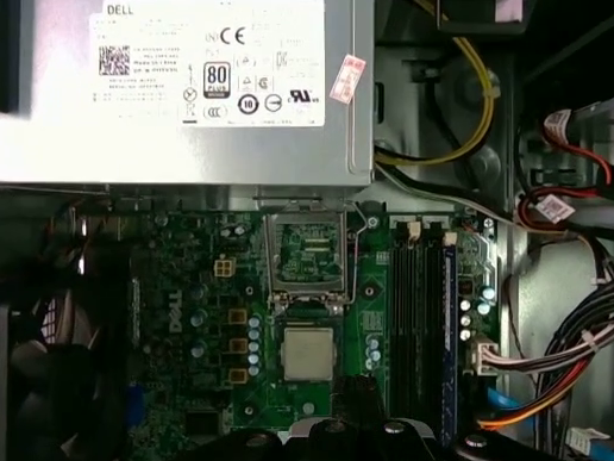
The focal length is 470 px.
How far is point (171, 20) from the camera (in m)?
0.15
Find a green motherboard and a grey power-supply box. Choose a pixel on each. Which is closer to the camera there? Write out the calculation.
Green motherboard: at (258, 306), depth: about 29.4 cm
Grey power-supply box: at (198, 64), depth: about 15.4 cm
Depths: 15.4 < 29.4
Closer: grey power-supply box
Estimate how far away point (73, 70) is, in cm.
15.4
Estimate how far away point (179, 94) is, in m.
0.15
